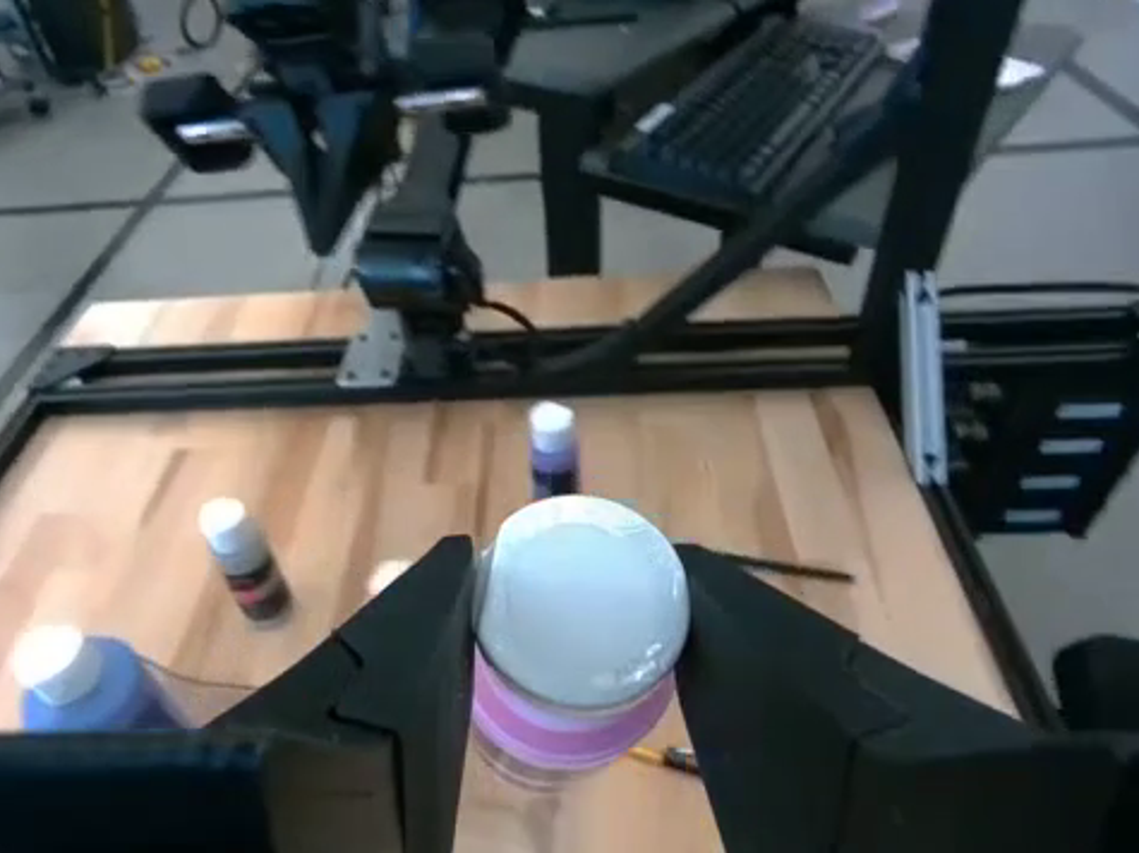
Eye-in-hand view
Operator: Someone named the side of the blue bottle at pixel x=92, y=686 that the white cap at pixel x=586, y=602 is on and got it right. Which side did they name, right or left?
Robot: right
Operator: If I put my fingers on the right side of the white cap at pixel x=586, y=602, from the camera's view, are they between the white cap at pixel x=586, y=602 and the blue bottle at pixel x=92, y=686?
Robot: no
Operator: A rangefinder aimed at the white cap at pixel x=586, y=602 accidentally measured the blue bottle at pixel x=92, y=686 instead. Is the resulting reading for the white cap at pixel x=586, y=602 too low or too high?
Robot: too high
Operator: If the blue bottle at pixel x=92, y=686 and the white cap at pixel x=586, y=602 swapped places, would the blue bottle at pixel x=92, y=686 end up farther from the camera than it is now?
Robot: no
